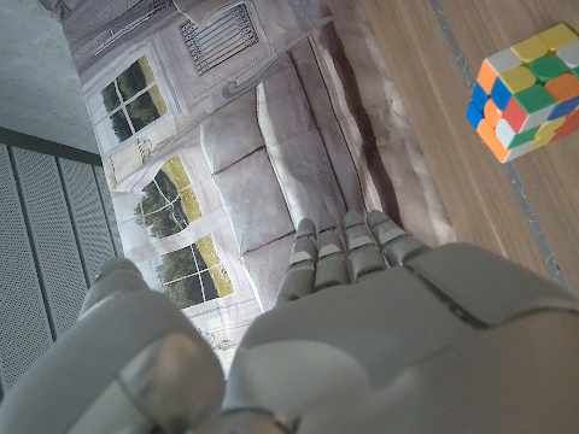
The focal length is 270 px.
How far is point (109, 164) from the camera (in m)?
0.786
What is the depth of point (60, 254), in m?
1.252
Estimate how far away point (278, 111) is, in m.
0.587
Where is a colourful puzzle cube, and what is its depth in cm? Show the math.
Pixel: (547, 80)
Endpoints: (519, 43), (562, 137)
Span in pixels = √((562 - 519)² + (137 - 43)²) = 103 px
True span ≈ 7.2 cm
Distance = focal length × true span / span in pixels = 270 × 7.2 / 103 = 18.9 cm
